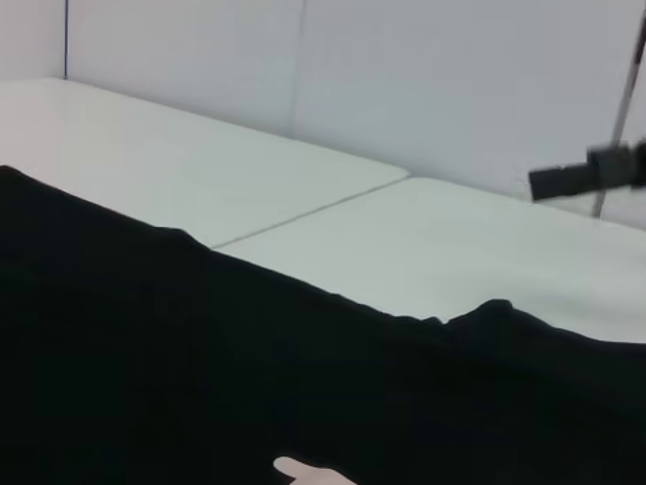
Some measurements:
Which is closer to where the photo was taken from, pixel <292, 368> or pixel <260, 214>?
Options: pixel <260, 214> | pixel <292, 368>
=> pixel <292, 368>
What's the distance from my viewpoint to pixel <33, 35>?
Options: 181.6 centimetres | 114.7 centimetres
=> 114.7 centimetres
From the camera, how far is pixel <245, 270>?
Options: 39.1 centimetres | 142.3 centimetres | 60.2 centimetres | 92.5 centimetres
=> 60.2 centimetres
I'm trying to figure out if pixel <122, 260> or pixel <345, 173> is closer to the camera. Which?
Options: pixel <345, 173> | pixel <122, 260>
=> pixel <122, 260>
Is pixel <500, 114> less than 46 centimetres from the camera?
Options: No | Yes
=> No
